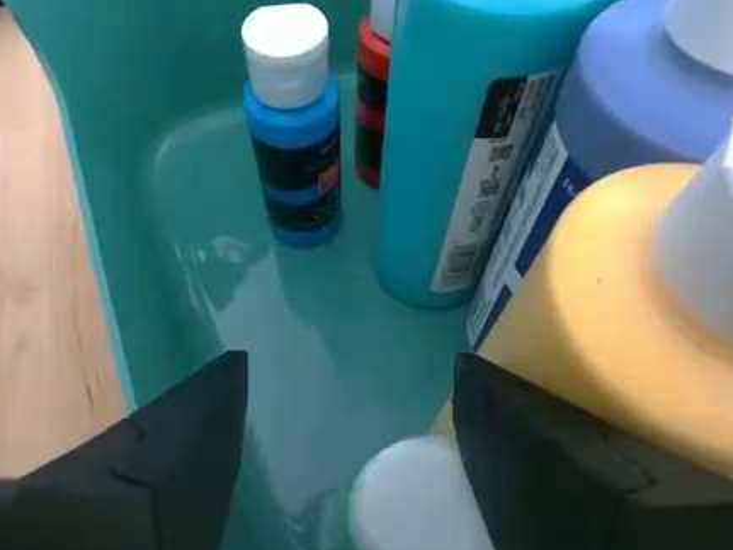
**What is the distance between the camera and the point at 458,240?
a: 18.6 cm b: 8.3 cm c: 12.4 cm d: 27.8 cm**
a

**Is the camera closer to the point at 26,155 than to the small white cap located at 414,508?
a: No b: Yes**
a

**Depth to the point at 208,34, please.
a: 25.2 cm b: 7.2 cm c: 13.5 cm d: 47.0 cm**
a

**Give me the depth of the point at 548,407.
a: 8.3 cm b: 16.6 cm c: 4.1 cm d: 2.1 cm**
a

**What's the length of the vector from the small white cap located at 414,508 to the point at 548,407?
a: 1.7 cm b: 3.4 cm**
b

